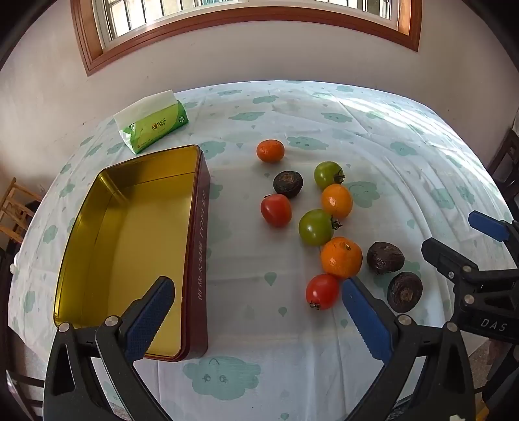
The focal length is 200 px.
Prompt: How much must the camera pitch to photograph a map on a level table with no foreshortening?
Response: 37°

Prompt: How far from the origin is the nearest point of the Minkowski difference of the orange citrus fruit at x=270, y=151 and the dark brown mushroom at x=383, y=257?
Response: 161 millimeters

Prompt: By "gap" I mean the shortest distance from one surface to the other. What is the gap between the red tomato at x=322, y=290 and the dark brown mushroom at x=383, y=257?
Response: 42 millimeters

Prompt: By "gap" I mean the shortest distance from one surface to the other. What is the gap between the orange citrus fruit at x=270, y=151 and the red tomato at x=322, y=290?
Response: 166 millimeters

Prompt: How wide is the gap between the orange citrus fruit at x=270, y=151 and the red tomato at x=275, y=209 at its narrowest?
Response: 77 millimeters

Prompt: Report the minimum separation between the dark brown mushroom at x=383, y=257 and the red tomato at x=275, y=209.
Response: 87 millimeters

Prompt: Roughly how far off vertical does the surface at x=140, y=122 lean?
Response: 34°

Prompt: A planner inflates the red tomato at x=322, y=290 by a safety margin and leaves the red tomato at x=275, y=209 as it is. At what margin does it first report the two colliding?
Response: 65 millimeters

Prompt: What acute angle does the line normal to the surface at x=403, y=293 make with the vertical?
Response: 30°

